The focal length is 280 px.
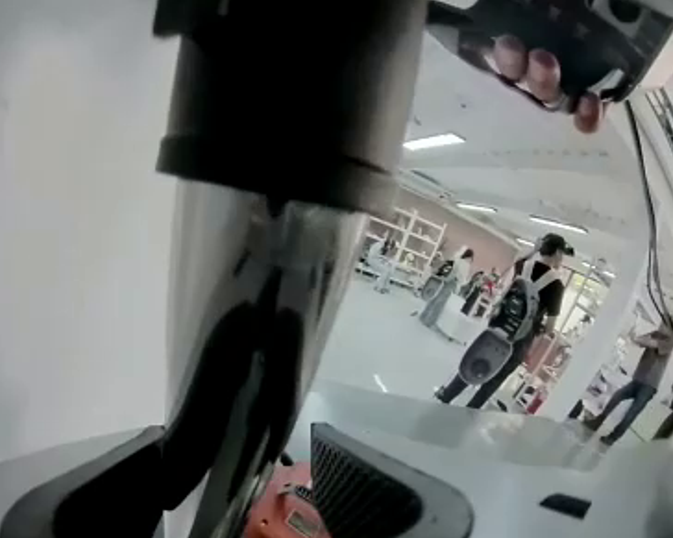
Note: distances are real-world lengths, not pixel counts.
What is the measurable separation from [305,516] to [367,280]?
475.2 cm

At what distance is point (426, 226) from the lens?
519.2 centimetres

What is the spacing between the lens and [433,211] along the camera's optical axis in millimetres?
5165

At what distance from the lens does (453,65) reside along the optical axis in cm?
226.8

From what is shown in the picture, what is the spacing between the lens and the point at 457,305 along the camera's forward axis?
457.6cm

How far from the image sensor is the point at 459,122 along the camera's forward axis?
312.7 centimetres

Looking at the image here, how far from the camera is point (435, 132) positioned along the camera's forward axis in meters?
3.58

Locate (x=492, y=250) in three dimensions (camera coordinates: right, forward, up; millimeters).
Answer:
(2757, 5021, 340)

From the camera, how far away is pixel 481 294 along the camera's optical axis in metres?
4.62

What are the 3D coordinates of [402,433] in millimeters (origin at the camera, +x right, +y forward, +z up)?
(432, 1547, -937)

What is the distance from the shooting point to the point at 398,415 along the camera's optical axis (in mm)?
1724

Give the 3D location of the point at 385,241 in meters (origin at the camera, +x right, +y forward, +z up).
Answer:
(0.870, 5.173, 0.488)

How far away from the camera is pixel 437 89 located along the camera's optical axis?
9.022 ft
